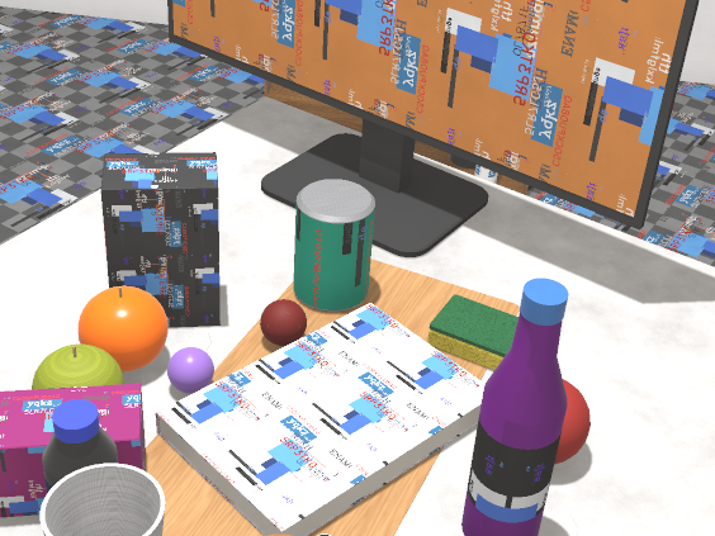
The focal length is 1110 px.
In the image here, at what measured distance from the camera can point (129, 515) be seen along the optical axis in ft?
2.48

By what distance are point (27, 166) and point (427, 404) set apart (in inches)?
74.98

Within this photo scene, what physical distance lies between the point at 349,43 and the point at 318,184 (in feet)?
0.66

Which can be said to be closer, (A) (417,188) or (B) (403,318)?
(B) (403,318)

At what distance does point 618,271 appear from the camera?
3.793 ft

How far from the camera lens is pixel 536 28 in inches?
40.33

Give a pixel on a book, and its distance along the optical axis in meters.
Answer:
[322, 421], 0.914 meters

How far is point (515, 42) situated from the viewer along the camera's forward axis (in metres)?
1.04

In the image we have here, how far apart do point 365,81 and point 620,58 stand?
299mm

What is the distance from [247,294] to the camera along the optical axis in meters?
1.09

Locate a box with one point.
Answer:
(165,231)

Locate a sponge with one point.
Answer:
(473, 331)

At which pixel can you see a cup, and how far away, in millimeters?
(105, 523), 761 millimeters

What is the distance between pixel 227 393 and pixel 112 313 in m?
0.12

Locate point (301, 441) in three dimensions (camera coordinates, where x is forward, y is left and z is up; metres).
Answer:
(0.894, 0.045, -0.140)

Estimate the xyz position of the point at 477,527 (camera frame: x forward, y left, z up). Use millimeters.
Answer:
(833, -90, -196)

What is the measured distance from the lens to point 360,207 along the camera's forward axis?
40.26 inches

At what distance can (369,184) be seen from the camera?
4.101 feet

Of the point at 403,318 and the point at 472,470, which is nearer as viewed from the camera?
the point at 472,470

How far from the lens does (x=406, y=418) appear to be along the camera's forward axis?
36.30 inches
